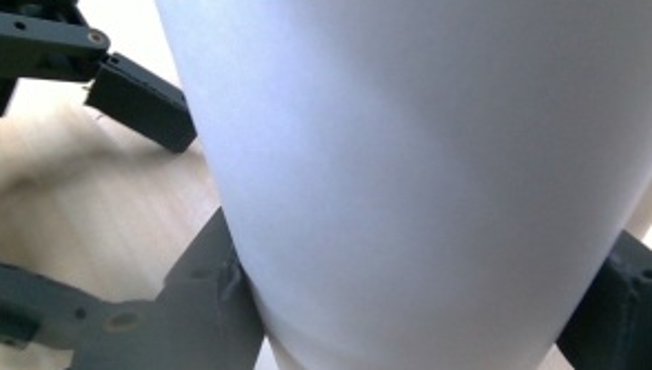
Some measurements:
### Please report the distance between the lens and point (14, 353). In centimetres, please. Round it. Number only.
15

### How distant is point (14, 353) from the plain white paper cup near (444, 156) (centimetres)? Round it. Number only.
16

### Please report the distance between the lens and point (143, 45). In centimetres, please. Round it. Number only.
27

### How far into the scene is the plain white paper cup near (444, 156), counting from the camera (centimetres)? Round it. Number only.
4

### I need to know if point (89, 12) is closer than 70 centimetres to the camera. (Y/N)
Y

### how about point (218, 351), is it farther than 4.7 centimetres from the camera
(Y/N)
Y

